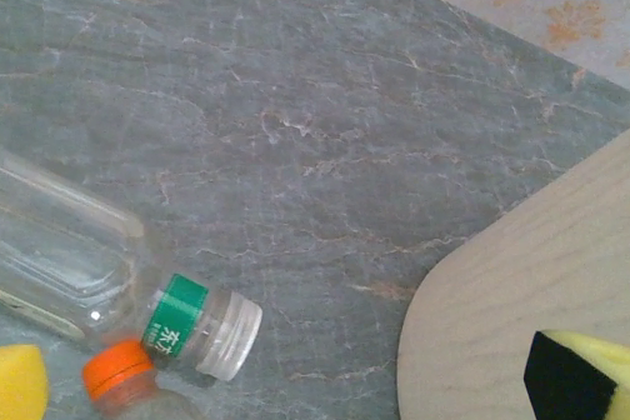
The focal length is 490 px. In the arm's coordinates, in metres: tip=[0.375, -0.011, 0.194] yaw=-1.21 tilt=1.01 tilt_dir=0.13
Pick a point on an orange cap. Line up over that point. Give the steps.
Orange cap: at (121, 374)
Going straight down, the gripper lands at: (176, 411)
Offset right in the image: about -0.024 m
Offset up in the image: about 0.015 m
Image right, in the arm's axes = (cos(yaw), sin(yaw)) = (cos(-1.21), sin(-1.21)) = (0.353, -0.936)
Image up, in the arm's axes = (-sin(yaw), cos(yaw)) = (0.936, 0.353)
Move = offset right * image right + offset up * image up = -0.024 * (0.353, -0.936) + 0.015 * (0.936, 0.353) = (0.006, 0.028) m
Target = tip + move = (0.375, -0.011) + (0.006, 0.028) = (0.381, 0.017) m
Distance to move = sqrt(0.006^2 + 0.028^2) = 0.029 m
Already lined up (within 0.02 m)? 0.029 >= 0.02, so no
